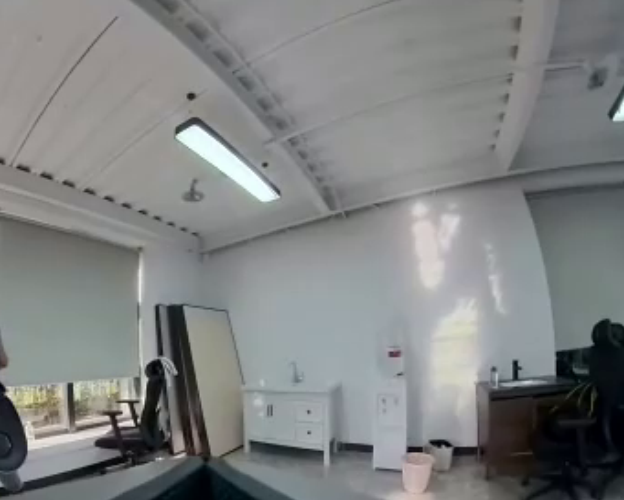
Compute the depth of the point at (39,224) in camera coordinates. Depth: 189 cm.
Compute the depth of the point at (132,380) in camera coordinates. Depth: 249 cm.
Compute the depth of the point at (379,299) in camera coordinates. Depth: 314 cm.
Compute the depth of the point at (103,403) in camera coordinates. Depth: 205 cm.
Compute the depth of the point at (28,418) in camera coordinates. Depth: 127 cm.
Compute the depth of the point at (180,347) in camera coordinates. Depth: 273 cm.
